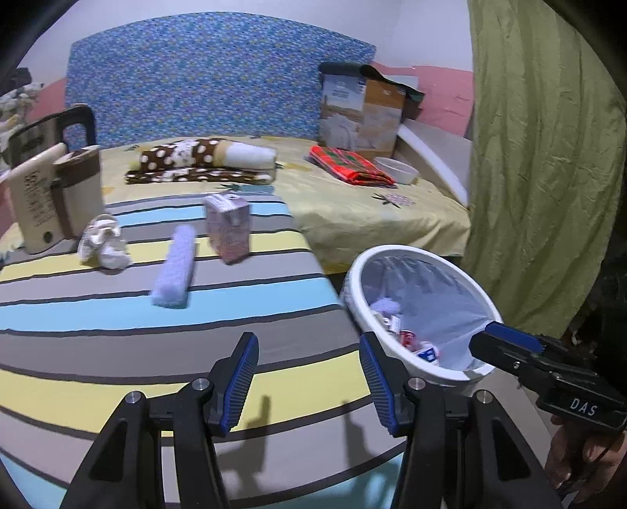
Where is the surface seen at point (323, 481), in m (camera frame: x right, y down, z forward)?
(0.008, 0.141, 0.119)

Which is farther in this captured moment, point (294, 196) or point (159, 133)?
point (159, 133)

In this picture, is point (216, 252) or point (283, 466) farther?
point (216, 252)

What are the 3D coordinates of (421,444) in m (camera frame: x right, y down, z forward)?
(0.030, 0.047, 0.049)

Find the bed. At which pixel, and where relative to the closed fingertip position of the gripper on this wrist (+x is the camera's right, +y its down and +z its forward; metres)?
(372, 212), offset (0.184, -0.219, 0.549)

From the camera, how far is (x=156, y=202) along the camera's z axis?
36.4 centimetres

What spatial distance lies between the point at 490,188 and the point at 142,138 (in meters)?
1.776

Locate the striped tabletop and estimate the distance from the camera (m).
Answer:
(118, 313), 0.185 m

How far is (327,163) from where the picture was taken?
88.1cm

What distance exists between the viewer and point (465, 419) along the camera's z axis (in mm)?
59

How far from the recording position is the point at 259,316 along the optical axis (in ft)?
0.740

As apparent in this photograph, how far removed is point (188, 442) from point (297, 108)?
1.593 metres

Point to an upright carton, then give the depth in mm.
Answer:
[228, 228], 245 mm

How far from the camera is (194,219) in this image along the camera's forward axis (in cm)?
33.8

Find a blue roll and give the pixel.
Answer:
(175, 267)

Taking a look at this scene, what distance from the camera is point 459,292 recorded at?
35.1 centimetres

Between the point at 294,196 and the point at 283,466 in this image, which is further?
the point at 294,196

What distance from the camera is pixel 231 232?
251 mm

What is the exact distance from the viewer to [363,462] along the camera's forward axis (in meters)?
0.133

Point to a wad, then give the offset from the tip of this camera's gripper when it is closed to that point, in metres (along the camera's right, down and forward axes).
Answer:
(104, 243), offset (-0.239, -0.071, 0.071)

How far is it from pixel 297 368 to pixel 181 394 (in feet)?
0.437

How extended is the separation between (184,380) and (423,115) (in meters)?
1.572
